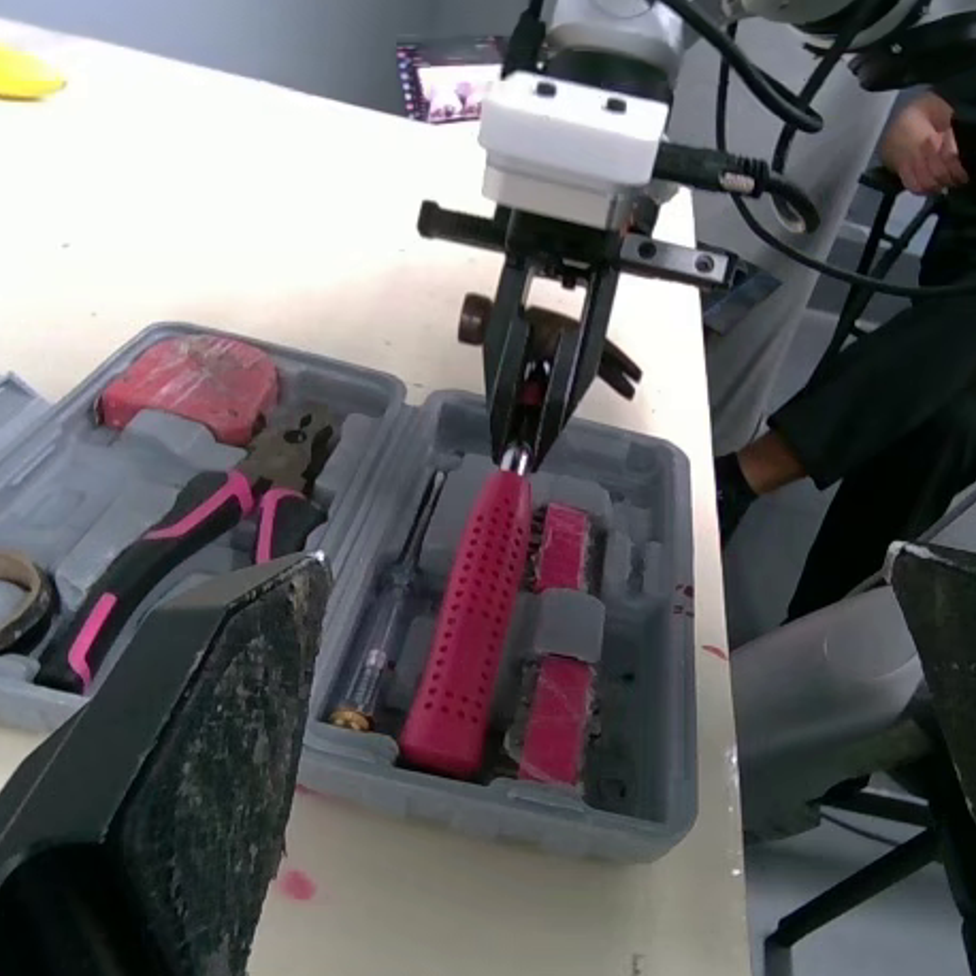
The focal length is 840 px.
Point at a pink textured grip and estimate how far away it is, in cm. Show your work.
Pixel: (450, 714)
Edges: (439, 614), (505, 631)
Span in the image = sqrt((505 - 439)**2 + (631 - 614)**2) = 68 px
True span ~ 2.1 cm
Distance from the camera = focal length * true span / span in the image = 840 * 2.1 / 68 = 25.9 cm
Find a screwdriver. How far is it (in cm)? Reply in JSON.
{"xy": [354, 712], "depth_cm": 23.4}
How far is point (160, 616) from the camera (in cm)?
7.4
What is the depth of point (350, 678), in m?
0.245
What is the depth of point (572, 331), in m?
0.287
